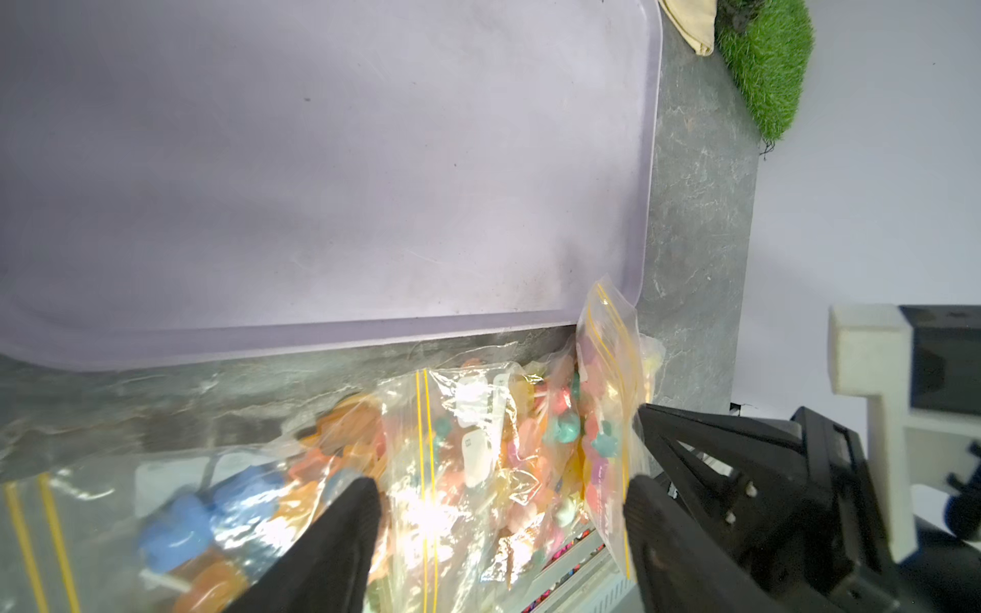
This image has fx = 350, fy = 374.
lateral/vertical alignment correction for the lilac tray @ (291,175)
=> 0.085 m left, 0.067 m up
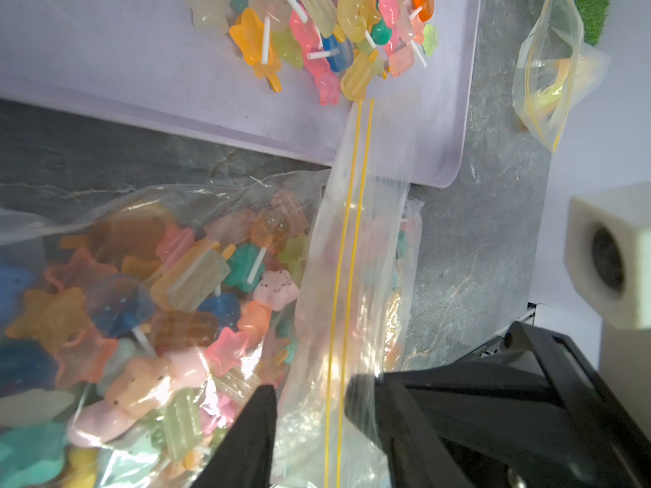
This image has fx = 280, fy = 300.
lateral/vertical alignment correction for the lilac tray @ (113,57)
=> 0.080 m left, 0.098 m up
